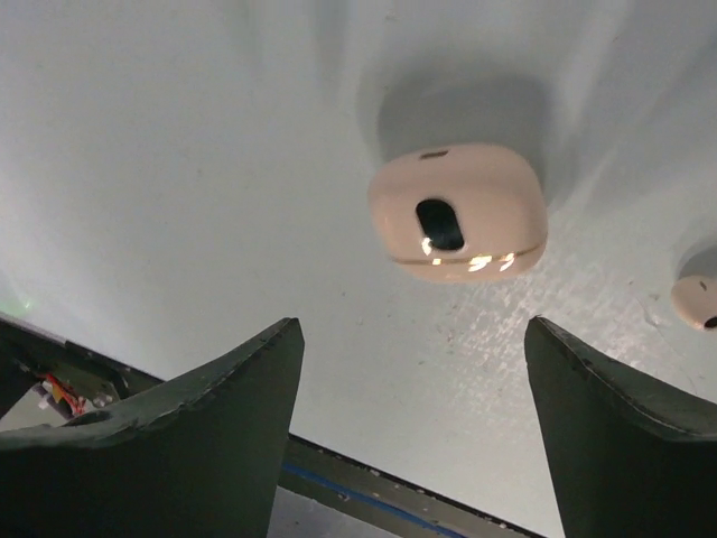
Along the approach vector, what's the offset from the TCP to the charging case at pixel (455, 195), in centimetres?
1.8 centimetres
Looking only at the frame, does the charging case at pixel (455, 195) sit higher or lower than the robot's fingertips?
higher
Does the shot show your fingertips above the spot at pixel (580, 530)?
yes
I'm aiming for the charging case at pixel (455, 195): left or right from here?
right
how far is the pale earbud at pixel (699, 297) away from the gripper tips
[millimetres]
88 millimetres
